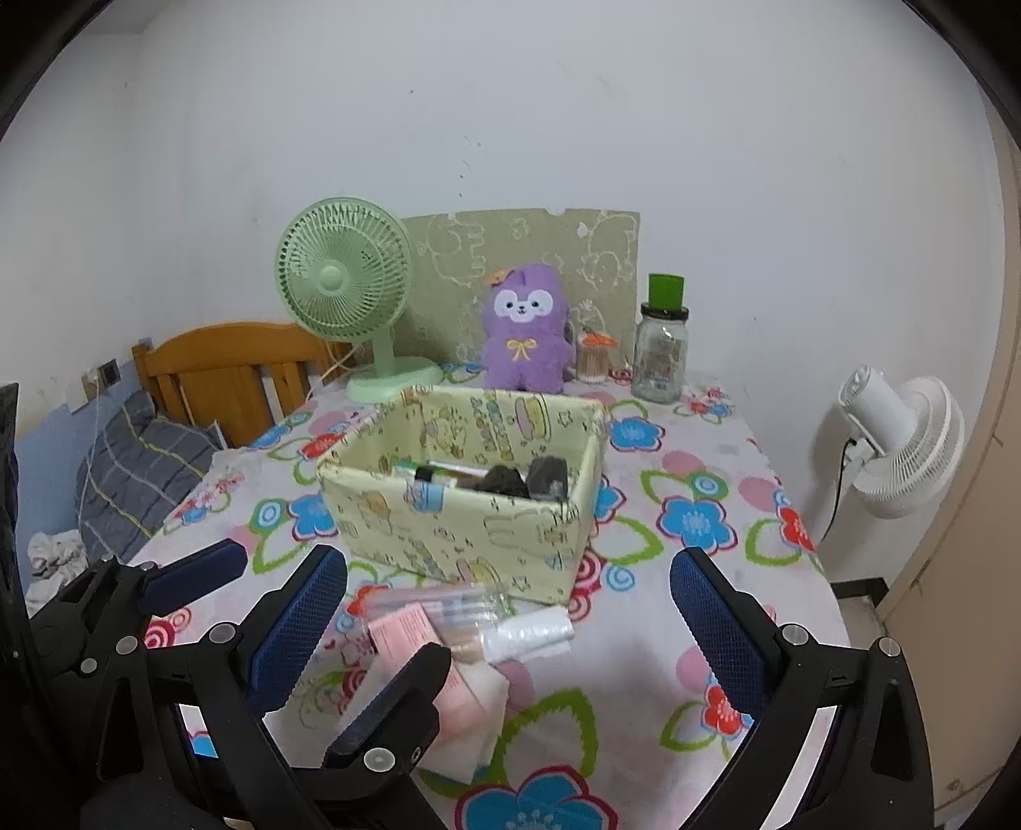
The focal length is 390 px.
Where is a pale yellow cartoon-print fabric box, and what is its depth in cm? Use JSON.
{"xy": [438, 531], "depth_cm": 25.5}
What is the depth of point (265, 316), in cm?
75.9
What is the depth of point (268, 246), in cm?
67.2
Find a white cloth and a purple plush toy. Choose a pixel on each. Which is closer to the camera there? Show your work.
White cloth: pixel (455, 759), depth ≈ 15.4 cm
Purple plush toy: pixel (526, 352), depth ≈ 56.3 cm
Comparison: 15.4 < 56.3
Answer: white cloth
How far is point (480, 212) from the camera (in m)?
0.591
